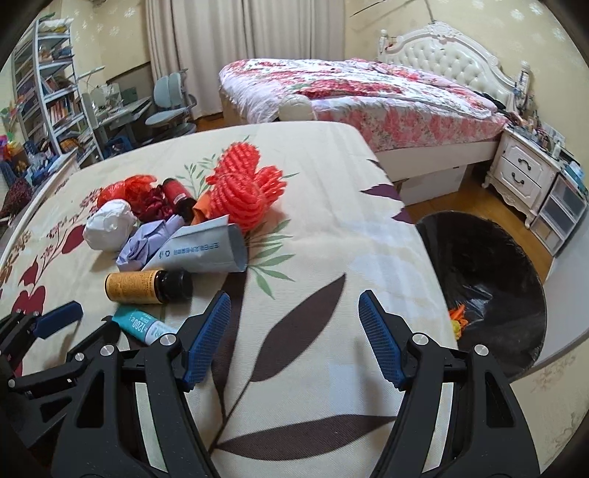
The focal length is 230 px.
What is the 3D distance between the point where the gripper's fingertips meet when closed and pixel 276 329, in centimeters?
2.3

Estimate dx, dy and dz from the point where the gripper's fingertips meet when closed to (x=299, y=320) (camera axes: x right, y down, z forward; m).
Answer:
(0.001, 0.015, 0.005)

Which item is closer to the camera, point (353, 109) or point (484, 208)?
point (353, 109)

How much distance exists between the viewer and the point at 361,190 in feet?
0.743

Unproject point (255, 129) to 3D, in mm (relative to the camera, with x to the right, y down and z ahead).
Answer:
(-68, -186, 355)

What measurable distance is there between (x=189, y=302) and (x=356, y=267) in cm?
12.2

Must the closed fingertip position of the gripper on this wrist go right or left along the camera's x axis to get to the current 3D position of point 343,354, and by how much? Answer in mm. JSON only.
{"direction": "right", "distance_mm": 27}

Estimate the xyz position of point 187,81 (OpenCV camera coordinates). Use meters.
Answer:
(-1.266, -1.840, 1.986)

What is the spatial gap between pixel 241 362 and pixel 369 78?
114.0cm

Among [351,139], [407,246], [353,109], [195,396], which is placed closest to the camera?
[195,396]

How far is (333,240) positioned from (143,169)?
0.320 meters

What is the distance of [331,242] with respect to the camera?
177mm

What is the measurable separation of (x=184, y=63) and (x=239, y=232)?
9.446 ft

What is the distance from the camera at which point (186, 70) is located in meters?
1.791

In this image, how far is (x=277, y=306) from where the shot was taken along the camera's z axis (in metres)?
0.141

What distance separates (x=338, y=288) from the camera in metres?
0.150

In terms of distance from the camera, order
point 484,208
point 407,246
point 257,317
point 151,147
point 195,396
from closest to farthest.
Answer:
point 195,396 < point 257,317 < point 407,246 < point 151,147 < point 484,208

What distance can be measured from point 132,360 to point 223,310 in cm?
5.4

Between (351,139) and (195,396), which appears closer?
(195,396)

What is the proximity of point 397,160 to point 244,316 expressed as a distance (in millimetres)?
910

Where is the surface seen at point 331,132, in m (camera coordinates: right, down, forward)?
(0.059, -0.170, 0.338)

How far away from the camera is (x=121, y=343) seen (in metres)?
0.114

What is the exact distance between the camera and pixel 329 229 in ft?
0.614

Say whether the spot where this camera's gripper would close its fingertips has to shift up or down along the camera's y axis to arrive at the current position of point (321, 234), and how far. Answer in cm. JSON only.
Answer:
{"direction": "up", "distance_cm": 3.9}

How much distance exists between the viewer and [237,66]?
1.401 m

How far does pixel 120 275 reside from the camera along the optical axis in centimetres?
12.8
